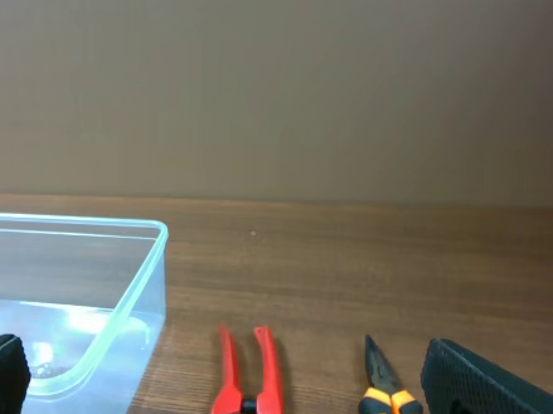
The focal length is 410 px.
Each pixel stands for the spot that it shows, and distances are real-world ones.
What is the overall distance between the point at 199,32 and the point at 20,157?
36.7 centimetres

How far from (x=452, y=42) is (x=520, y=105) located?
0.125 m

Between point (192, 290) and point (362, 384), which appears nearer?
point (362, 384)

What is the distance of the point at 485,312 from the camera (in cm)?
41.6

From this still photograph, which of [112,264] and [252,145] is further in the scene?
[252,145]

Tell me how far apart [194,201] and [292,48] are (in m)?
0.264

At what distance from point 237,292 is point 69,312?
0.169 m

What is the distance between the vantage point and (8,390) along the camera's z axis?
81 millimetres

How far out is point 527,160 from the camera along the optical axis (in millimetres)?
597

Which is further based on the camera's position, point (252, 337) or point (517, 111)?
point (517, 111)

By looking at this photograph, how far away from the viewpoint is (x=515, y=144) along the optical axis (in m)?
0.588

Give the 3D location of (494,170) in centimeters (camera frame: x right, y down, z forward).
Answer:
(30.0, -5.1, 60.5)

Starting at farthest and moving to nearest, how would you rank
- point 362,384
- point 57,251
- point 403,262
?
1. point 403,262
2. point 57,251
3. point 362,384

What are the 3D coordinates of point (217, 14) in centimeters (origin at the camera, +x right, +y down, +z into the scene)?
(-7.8, -25.2, 52.7)

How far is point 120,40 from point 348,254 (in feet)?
1.376

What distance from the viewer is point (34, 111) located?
594 mm

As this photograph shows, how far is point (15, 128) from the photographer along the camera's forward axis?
60.8cm

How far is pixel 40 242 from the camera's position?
356 mm

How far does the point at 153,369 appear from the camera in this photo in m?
0.327

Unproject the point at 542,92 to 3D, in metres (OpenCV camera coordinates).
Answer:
(0.334, -0.145, 0.559)

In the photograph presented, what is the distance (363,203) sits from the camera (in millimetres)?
635

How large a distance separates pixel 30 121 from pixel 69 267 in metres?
0.359

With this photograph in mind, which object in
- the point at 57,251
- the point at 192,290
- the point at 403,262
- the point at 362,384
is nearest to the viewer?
the point at 362,384
